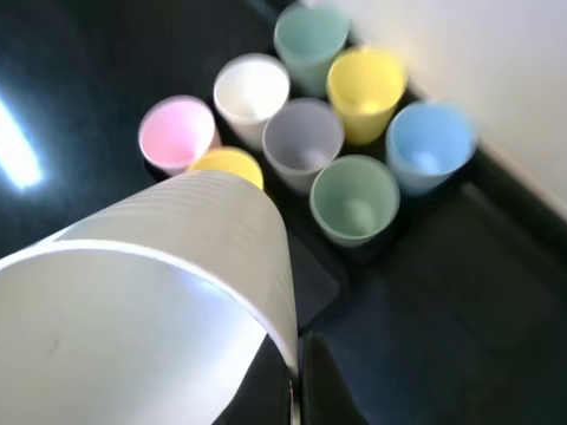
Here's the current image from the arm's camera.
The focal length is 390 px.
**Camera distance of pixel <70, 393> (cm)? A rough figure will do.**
I'd say 10 centimetres.

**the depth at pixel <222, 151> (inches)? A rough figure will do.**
15 inches, roughly.

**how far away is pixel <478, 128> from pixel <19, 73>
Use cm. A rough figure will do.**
My estimate is 61 centimetres.

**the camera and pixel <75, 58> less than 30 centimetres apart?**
No.

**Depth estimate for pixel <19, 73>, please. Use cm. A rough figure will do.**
It's 56 centimetres away.

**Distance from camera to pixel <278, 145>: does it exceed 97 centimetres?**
No.

